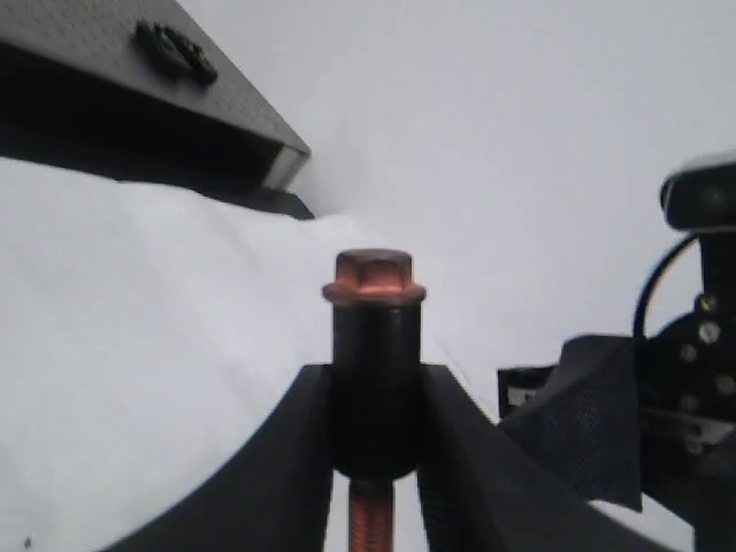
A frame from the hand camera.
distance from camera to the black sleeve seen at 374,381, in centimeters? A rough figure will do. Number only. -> 11
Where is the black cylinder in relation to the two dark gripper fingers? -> Between them
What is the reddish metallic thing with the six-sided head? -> A copper-coloured hex-flange bolt
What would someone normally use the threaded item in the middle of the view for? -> It is normally used to fasten parts together.
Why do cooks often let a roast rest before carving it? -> Resting helps the meat hold on to its juices when it is cut.
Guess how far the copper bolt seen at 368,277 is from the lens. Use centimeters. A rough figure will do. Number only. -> 11
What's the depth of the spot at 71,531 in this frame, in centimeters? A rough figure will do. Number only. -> 27
